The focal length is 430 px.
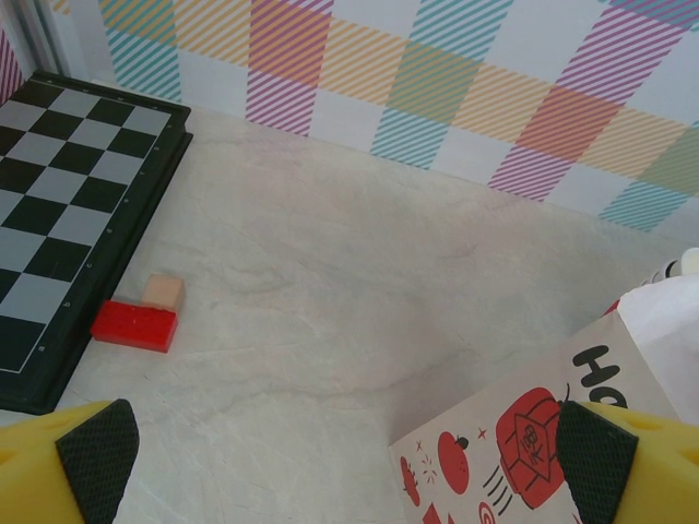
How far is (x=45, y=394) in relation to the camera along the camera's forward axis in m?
0.33

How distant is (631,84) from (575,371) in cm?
44.2

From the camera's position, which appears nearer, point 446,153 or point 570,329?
point 570,329

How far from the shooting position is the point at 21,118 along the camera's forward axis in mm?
447

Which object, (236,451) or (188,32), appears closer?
(236,451)

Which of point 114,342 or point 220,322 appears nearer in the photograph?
point 114,342

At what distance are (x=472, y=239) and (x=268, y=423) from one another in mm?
337

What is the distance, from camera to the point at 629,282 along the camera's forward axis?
0.57 meters

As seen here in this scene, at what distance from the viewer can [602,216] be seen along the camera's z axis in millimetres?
628

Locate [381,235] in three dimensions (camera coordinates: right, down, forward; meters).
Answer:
(0.046, -0.034, 0.519)

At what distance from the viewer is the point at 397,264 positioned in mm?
498

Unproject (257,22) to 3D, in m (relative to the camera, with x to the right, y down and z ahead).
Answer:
(-0.097, -0.271, 0.478)

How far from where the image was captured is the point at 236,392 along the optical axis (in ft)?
1.24

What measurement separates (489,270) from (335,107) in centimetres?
28.3

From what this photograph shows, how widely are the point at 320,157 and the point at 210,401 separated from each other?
34.1cm

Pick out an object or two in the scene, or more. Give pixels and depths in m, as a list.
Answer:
- paper bag (524, 437): 0.213 m

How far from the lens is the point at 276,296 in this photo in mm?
441

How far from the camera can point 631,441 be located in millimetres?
71
